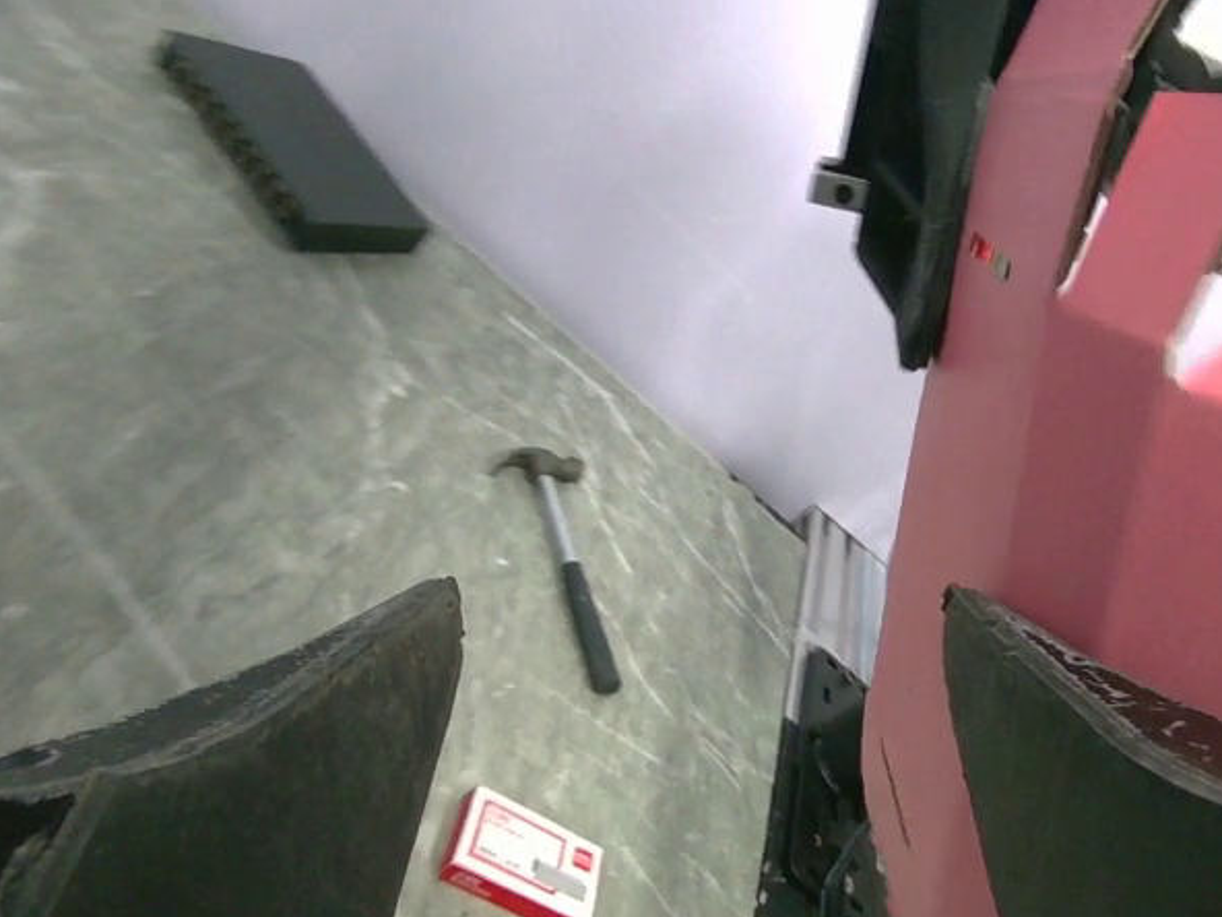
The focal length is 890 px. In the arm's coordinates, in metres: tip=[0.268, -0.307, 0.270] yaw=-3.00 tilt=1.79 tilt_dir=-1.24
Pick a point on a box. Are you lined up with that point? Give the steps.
Box: at (523, 862)
Going straight down, the gripper lands at: (700, 599)
Error right in the picture ≈ 0.091 m (measured parallel to the ground, though from here the point appears left of the landing spot)
Error up in the picture ≈ 0.106 m (measured parallel to the ground, though from here the point appears below the landing spot)
Picture right, in the arm's axes = (cos(yaw), sin(yaw)) = (cos(-3.00), sin(-3.00)) = (-0.990, -0.141)
Picture up, in the arm's axes = (-sin(yaw), cos(yaw)) = (0.141, -0.990)
Move = error right × picture right + error up × picture up = 0.091 × (-0.990, -0.141) + 0.106 × (0.141, -0.990) = (-0.075, -0.118) m
New position = tip + move = (0.268, -0.307) + (-0.075, -0.118) = (0.193, -0.425) m
Distance to move = √((-0.075)² + (-0.118)²) = 0.140 m
Lined up (within 0.02 m)? 0.140 ≥ 0.02, so no
